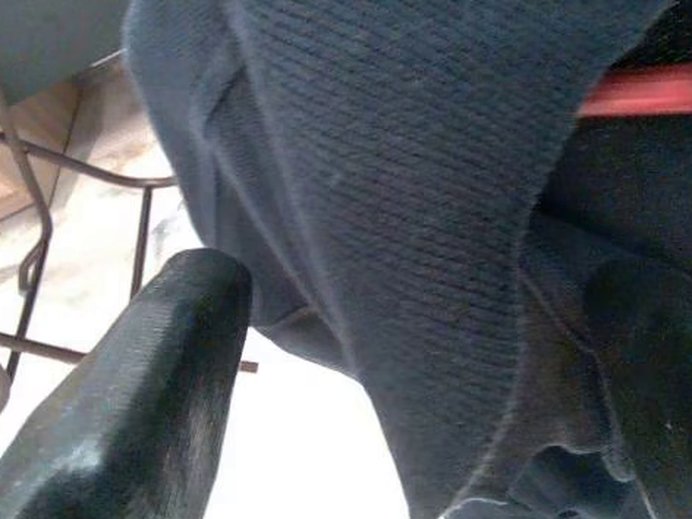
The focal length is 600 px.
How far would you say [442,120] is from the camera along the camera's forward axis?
0.067 m

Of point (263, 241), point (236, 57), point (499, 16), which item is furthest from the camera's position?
point (263, 241)

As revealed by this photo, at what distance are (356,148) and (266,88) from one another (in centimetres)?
1.3

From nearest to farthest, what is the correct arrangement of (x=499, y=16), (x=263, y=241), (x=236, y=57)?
(x=499, y=16) → (x=236, y=57) → (x=263, y=241)

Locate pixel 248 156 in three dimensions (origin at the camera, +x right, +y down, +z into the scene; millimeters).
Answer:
(-16, -17, 97)

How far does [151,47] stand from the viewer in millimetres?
101

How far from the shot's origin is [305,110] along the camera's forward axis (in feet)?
0.231

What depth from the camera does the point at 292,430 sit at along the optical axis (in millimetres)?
849

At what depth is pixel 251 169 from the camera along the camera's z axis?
0.098 m

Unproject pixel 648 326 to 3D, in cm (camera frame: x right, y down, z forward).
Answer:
(3.9, 0.9, 7.5)

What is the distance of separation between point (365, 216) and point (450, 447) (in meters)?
0.036

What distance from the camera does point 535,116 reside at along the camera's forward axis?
0.224 feet

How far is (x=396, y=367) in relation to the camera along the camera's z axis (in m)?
0.080

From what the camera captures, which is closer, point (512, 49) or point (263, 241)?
point (512, 49)

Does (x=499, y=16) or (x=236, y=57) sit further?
(x=236, y=57)

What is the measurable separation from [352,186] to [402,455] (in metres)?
0.040

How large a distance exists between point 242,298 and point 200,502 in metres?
0.026

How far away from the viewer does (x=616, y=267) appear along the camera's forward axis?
0.086 metres

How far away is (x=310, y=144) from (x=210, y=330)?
0.026m

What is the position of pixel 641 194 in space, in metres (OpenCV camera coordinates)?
(0.050, -0.011, 0.099)

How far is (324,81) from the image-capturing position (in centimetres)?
6.8

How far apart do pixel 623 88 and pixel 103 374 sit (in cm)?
7.2

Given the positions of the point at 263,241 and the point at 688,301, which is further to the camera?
the point at 263,241
